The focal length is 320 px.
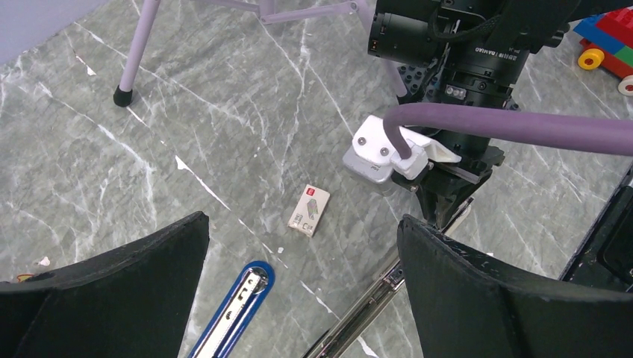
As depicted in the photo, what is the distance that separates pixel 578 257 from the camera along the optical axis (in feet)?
1.241

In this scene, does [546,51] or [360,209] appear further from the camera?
[546,51]

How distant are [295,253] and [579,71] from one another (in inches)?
19.45

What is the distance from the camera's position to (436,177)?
0.254 meters

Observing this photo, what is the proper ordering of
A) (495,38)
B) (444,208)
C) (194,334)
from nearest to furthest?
(495,38) → (444,208) → (194,334)

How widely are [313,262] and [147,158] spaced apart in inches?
9.52

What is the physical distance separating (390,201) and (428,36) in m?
0.204

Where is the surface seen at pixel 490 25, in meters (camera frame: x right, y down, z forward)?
(0.111, -0.099, 0.202)

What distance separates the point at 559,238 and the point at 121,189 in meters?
0.531

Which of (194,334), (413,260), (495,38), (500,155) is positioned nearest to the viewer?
(413,260)

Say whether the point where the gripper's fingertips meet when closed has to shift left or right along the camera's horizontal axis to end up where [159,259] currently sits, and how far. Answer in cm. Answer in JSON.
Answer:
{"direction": "left", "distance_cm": 4.3}

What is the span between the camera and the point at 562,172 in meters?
0.415

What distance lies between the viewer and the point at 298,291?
1.160 feet

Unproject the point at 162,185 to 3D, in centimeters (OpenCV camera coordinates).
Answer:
(-18.5, 0.5, 38.8)

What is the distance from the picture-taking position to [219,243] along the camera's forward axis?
367 millimetres

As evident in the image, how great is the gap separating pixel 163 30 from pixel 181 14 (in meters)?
0.038

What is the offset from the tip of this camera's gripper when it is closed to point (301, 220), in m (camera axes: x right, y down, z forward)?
(-0.010, 0.027, 0.213)

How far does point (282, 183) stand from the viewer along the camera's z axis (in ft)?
1.296

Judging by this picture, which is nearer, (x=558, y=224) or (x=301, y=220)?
(x=301, y=220)

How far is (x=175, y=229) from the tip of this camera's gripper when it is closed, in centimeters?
5.6

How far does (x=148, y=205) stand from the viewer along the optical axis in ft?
1.242

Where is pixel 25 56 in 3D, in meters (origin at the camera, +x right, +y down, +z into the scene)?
(-0.402, -0.172, 0.441)

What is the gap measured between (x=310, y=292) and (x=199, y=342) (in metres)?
0.124

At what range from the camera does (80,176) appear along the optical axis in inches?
15.23

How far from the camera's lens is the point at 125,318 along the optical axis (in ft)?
0.274

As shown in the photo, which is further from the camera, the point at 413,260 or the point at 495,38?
the point at 495,38

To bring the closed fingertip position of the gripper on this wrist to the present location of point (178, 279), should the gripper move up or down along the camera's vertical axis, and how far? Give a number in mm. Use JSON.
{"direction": "down", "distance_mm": 18}
